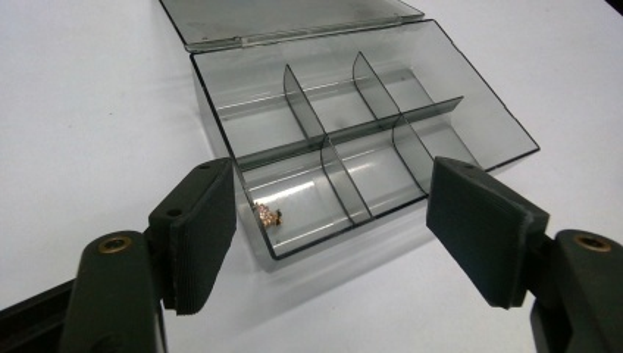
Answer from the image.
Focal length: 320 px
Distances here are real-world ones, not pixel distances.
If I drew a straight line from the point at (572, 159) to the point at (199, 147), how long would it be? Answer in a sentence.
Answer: The distance of the point at (572, 159) from the point at (199, 147) is about 29.6cm.
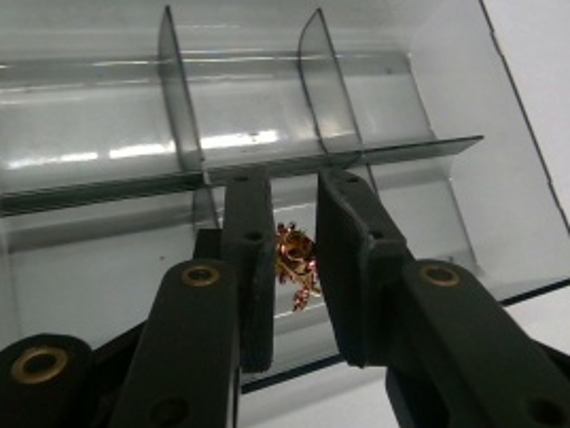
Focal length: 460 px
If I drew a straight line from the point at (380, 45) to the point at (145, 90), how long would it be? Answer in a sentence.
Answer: The distance of the point at (380, 45) from the point at (145, 90) is about 11.1cm.
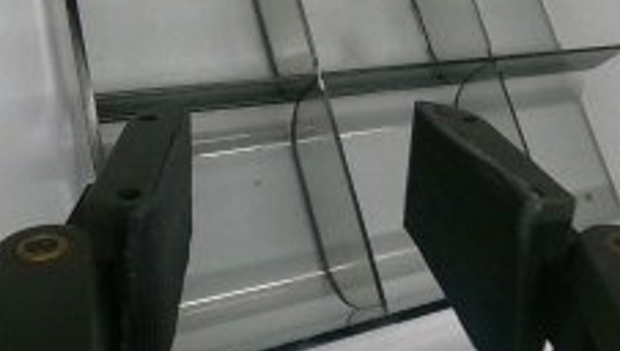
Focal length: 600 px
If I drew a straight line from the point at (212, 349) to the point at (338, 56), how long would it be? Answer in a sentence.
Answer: The distance of the point at (212, 349) from the point at (338, 56) is about 9.6cm.
